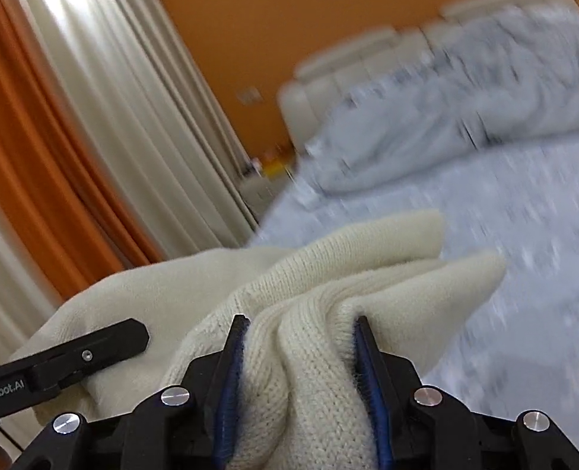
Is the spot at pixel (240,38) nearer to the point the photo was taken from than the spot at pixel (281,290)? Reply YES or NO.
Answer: NO
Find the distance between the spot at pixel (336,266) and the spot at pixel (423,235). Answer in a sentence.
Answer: The segment joining the spot at pixel (336,266) and the spot at pixel (423,235) has a length of 4.6cm.
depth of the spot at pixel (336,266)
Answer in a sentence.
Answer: From the lens, the spot at pixel (336,266) is about 15.3cm away.
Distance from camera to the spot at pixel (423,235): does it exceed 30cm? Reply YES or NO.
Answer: NO
